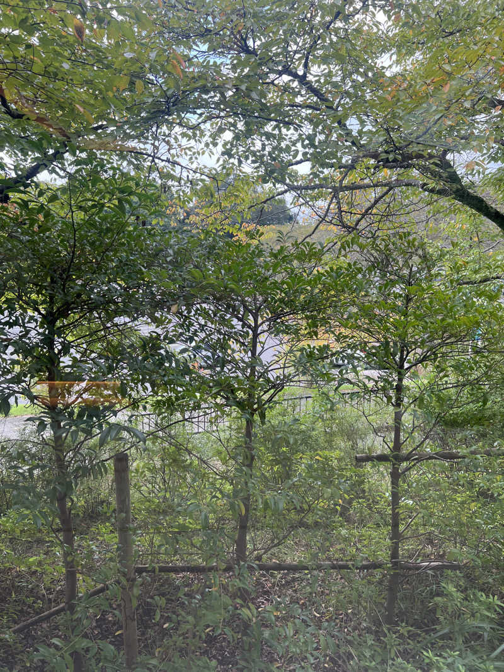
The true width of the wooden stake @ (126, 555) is seven centimetres.
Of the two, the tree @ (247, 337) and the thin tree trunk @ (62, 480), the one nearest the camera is the thin tree trunk.
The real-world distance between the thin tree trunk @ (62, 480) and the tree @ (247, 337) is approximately one hundred twenty-three centimetres.
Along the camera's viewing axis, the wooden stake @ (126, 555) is two hundred fifty-seven centimetres out.
